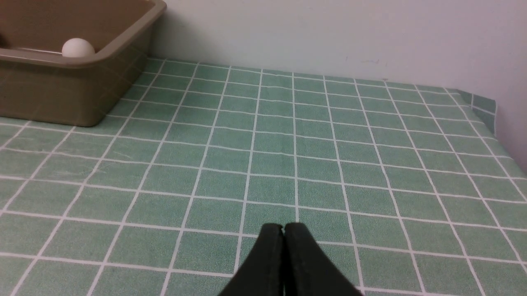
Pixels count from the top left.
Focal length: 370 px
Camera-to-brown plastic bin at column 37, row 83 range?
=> 35.8 cm
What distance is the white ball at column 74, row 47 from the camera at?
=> 48.6 cm
